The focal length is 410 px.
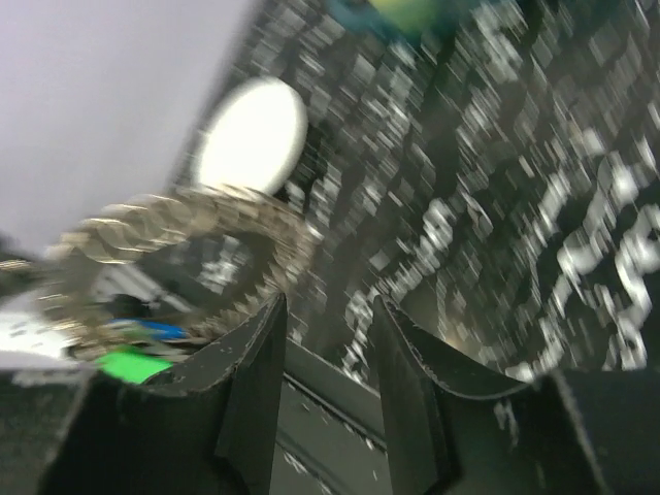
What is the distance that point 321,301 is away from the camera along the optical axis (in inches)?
18.44

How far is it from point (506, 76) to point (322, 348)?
0.350m

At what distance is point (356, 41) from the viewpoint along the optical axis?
0.571m

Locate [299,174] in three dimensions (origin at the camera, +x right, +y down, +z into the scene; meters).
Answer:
(-0.047, -0.105, 0.553)

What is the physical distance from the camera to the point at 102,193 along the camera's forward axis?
725 mm

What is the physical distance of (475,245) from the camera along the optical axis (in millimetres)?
385

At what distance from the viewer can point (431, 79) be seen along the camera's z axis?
1.557 feet

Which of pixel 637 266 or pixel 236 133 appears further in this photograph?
pixel 236 133

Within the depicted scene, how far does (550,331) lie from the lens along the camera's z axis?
12.91 inches

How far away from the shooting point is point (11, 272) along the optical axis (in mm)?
178

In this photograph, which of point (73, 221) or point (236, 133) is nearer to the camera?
point (236, 133)

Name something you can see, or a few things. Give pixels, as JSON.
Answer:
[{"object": "keyring", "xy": [186, 233]}]

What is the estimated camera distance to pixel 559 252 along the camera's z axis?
0.341 meters

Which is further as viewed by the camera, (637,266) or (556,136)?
(556,136)

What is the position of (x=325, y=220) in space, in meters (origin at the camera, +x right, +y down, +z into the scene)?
(-0.011, -0.039, 0.503)

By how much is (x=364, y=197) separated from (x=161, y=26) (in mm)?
539

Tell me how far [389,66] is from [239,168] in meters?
0.261

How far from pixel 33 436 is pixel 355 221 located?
45.0 cm
